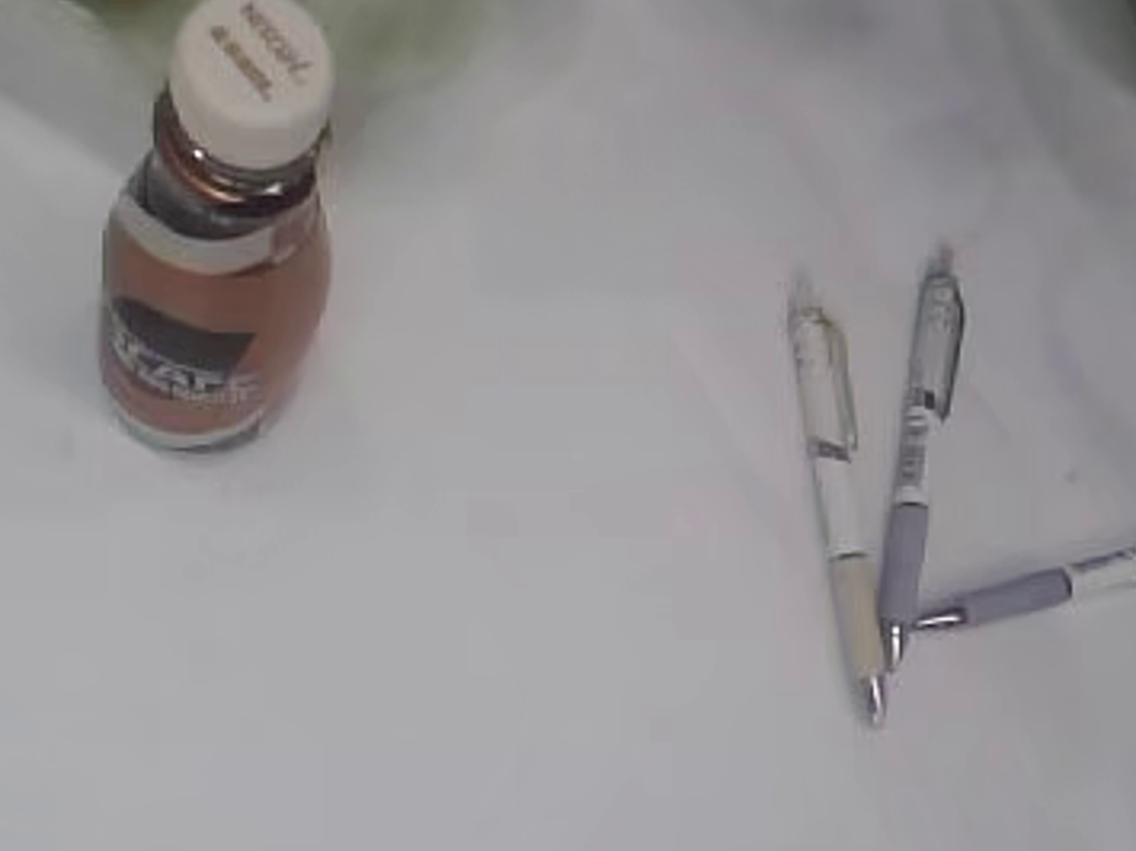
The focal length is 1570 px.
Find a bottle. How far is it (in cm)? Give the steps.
Location: (216, 235)
Edge pixels: (114, 217), (325, 224)
Apparent size = √((325 - 114)² + (224 - 217)²) = 211 px
Real size ≈ 5.0 cm
Depth = focal length · real size / apparent size = 1570 · 5.0 / 211 = 37.2 cm
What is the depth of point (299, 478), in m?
0.470
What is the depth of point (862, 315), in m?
0.527
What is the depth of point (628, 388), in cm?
50.2
